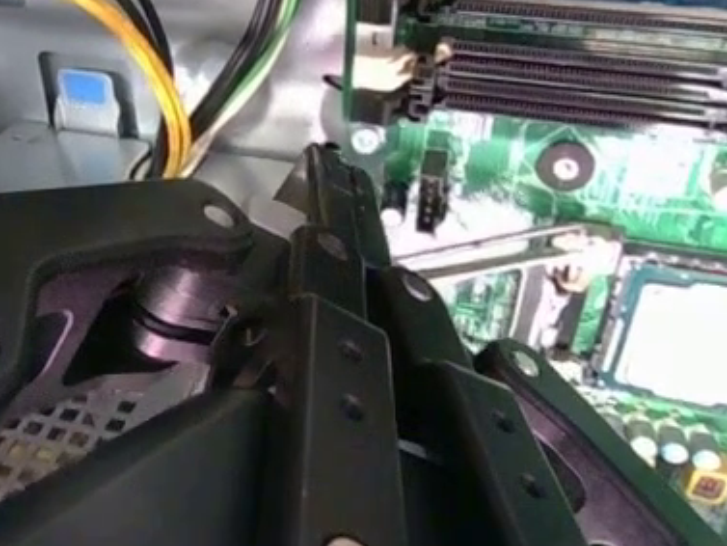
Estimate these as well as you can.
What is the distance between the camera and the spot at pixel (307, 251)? Looks like 12 cm.
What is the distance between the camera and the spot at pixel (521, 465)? Looks like 9 cm.
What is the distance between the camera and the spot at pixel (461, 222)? Looks like 18 cm.
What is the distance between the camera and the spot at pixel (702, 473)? Looks like 20 cm.
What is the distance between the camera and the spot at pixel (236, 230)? Looks like 11 cm.
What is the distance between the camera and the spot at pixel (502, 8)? Looks like 15 cm.
